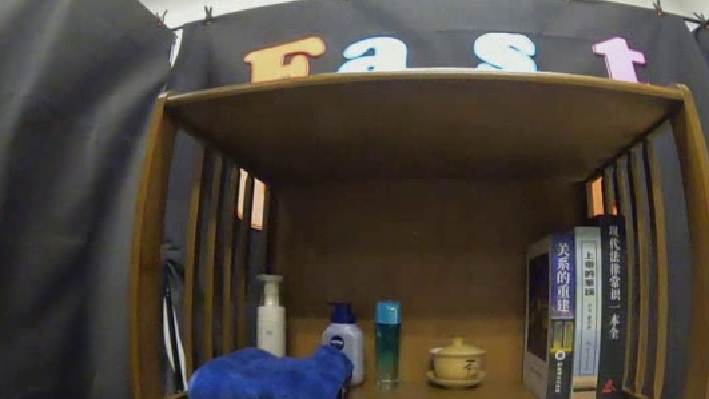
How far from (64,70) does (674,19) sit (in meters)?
2.077

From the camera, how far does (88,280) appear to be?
103.5cm

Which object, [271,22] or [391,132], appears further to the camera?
[271,22]

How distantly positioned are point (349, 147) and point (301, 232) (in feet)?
0.799

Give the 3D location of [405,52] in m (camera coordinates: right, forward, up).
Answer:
(0.151, 1.351, 0.557)

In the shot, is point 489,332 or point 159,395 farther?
point 489,332

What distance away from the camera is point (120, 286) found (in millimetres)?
1152

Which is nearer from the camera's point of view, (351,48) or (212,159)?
(212,159)

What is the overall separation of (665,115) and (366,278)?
54.4 centimetres

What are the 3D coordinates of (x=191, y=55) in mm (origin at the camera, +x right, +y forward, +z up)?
(-646, 1592, 692)

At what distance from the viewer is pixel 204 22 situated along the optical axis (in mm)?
1647

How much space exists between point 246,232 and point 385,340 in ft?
0.952

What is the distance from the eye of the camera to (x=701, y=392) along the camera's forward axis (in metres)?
0.271

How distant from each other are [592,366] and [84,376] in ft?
3.779

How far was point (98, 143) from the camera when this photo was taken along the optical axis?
1183 mm

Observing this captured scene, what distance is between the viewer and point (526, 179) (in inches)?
27.88

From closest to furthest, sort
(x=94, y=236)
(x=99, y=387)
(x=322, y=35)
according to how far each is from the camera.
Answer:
(x=99, y=387), (x=94, y=236), (x=322, y=35)

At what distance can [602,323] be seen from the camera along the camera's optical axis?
1.530 feet

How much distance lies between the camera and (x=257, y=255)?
73.3 centimetres

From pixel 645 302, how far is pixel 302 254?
1.837 ft

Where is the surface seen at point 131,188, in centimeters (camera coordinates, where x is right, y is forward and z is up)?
(-71.9, 129.8, 7.5)

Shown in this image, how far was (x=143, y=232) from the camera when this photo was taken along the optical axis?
0.416 meters

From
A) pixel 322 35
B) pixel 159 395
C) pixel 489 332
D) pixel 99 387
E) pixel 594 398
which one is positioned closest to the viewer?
pixel 159 395
